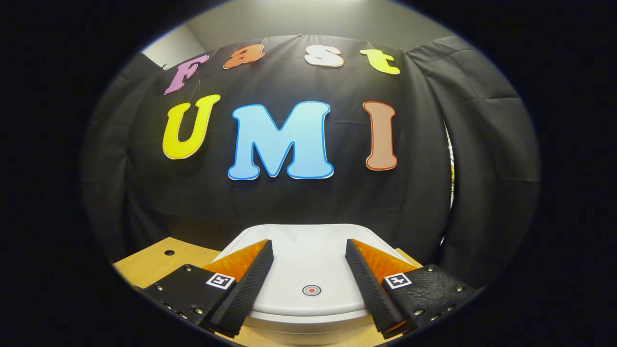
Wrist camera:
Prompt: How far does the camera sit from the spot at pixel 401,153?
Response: around 0.550 metres

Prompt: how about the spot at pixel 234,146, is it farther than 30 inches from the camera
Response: nope

